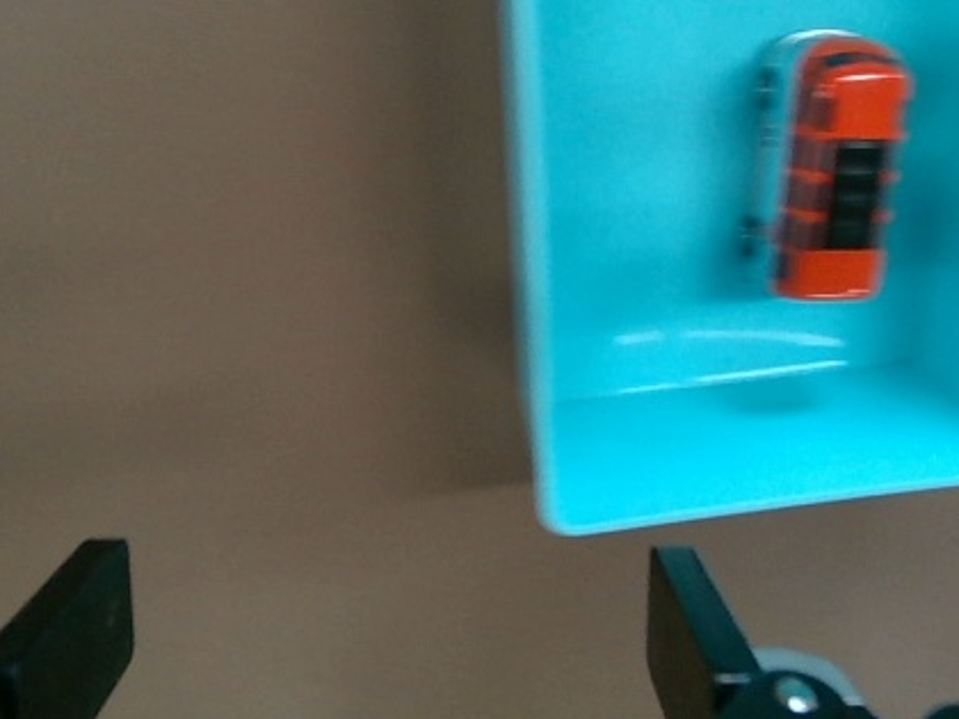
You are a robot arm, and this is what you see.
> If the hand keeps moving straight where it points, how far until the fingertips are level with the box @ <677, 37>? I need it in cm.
About 26.9 cm.
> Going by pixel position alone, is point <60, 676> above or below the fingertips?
Below.
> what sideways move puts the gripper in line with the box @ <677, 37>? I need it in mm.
Right: 118 mm.
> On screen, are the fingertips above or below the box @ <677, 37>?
Below.
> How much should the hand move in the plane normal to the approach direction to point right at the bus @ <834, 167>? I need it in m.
Right: 0.177 m and up: 0.067 m.
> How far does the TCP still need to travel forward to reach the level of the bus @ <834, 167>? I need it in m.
About 0.224 m.
